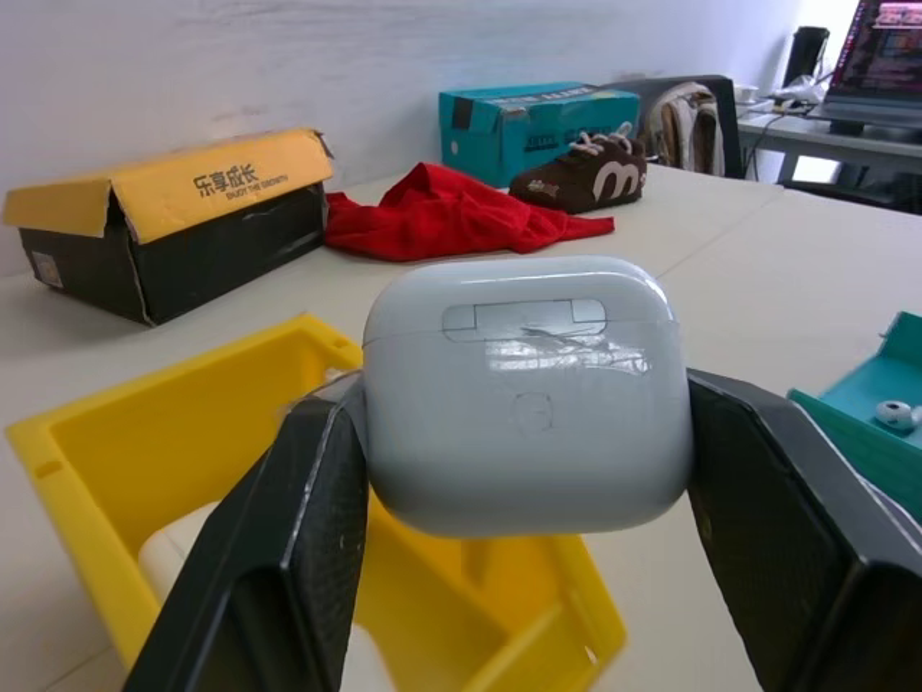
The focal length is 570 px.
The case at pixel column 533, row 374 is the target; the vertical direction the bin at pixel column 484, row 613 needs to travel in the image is up.
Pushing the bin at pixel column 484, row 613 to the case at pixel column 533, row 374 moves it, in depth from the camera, closer
